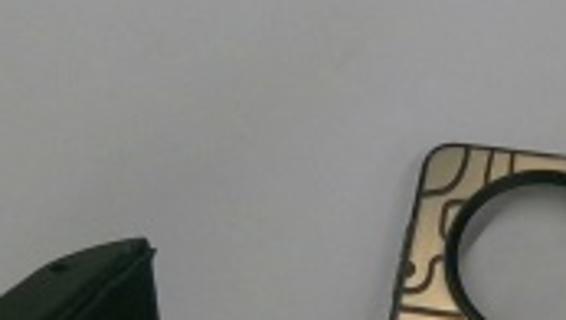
Checking: how far is the point at (561, 259) from my camera right now? A rough figure will do. Don't use digits.
nineteen centimetres

How far is the point at (338, 4) located from the point at (561, 259)? A rough figure will do. Don't use digits.
thirteen centimetres

Can you see whether the point at (489, 311) or the point at (86, 155) is farther from the camera?
the point at (86, 155)

